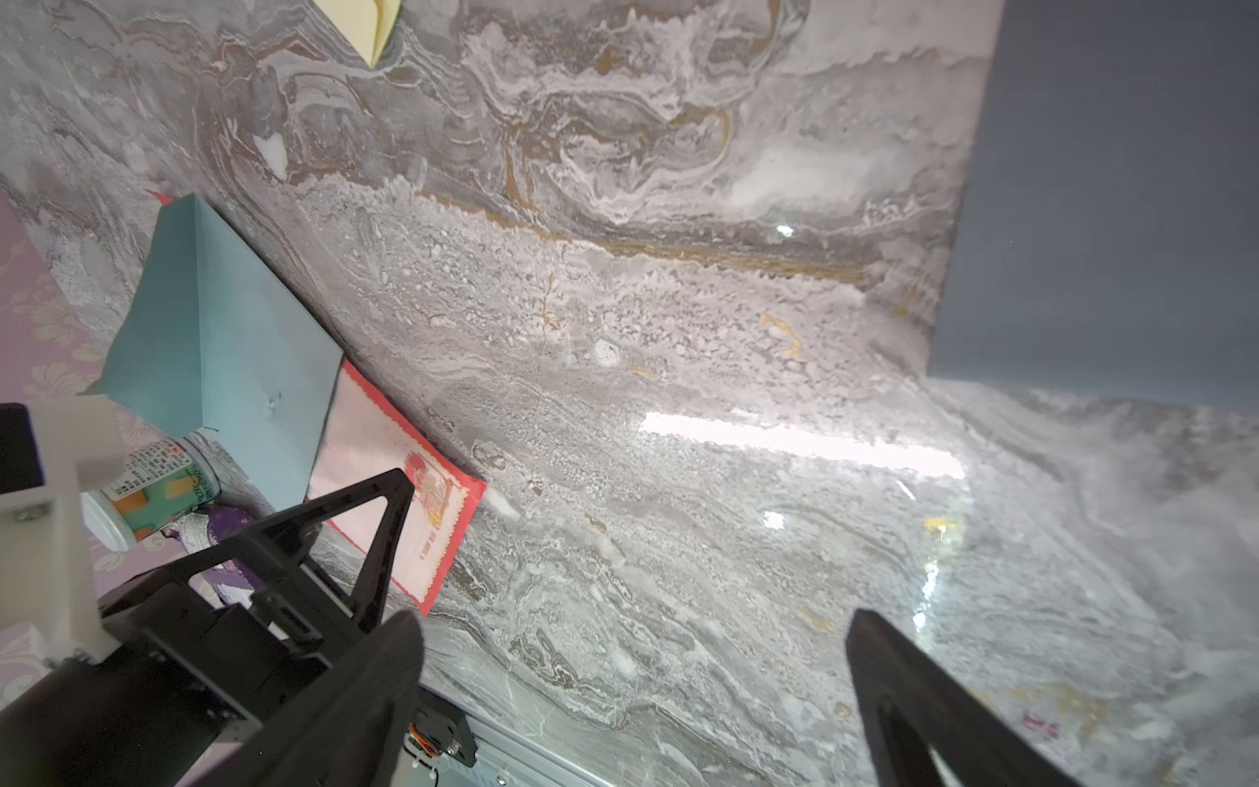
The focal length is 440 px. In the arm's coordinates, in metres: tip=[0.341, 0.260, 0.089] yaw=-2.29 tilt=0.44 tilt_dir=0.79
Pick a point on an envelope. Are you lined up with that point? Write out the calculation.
Envelope: pixel (225, 359)
Spot straight below the gripper: (724, 448)
Offset right in the image ≈ -0.340 m
Offset up in the image ≈ -0.026 m, after correcting for the viewing angle (in raw pixels, the point is above the landing spot)
Image right, in the arm's axes = (cos(yaw), sin(yaw)) = (cos(-2.29), sin(-2.29)) = (-0.659, -0.752)
Image up, in the arm's axes = (-sin(yaw), cos(yaw)) = (0.752, -0.659)
Move = offset right × image right + offset up × image up = -0.340 × (-0.659, -0.752) + (-0.026) × (0.752, -0.659) = (0.205, 0.273) m
New position = tip + move = (0.341, 0.260) + (0.205, 0.273) = (0.546, 0.533) m
Length of the move = √(0.205² + 0.273²) = 0.341 m
Lined up (within 0.02 m)? 0.341 ≥ 0.02, so no
